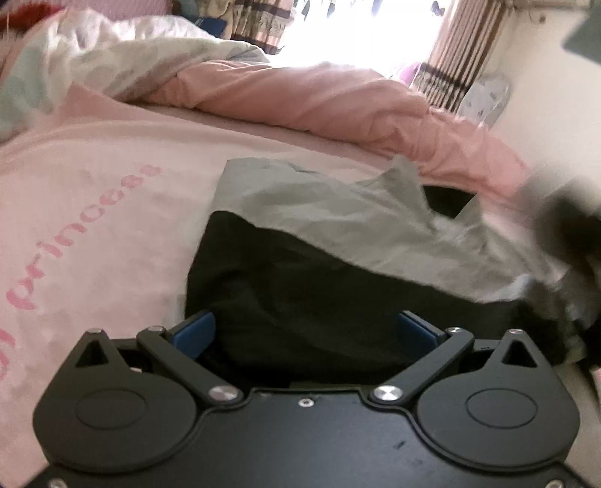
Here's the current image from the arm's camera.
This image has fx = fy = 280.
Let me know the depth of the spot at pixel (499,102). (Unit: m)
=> Roughly 1.724 m.
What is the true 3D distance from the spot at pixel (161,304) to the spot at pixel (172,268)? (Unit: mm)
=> It comes to 33 mm.
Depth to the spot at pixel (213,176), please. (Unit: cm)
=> Looks like 29.6 cm.
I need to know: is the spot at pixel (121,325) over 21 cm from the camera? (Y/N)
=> N
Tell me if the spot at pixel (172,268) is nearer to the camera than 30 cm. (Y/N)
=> Y
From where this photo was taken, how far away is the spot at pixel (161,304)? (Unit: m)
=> Approximately 0.168 m.
